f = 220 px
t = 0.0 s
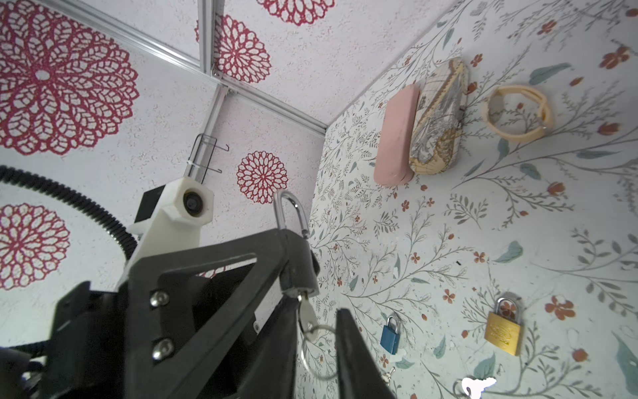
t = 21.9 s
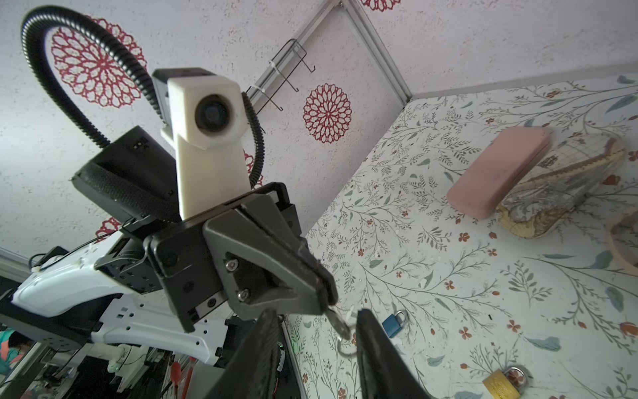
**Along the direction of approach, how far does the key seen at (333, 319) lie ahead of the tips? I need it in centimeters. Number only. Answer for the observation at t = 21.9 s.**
0.7

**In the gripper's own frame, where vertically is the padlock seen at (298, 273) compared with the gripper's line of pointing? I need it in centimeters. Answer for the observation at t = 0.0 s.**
up 0.7

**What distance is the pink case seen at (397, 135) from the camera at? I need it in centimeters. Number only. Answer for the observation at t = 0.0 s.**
37.3

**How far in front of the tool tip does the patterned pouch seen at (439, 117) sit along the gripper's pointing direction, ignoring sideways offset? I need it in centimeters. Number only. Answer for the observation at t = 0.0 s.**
24.8

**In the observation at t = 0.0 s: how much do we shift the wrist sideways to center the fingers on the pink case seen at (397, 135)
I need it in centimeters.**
right 13.9

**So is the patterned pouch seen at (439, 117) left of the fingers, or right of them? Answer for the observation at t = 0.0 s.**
right

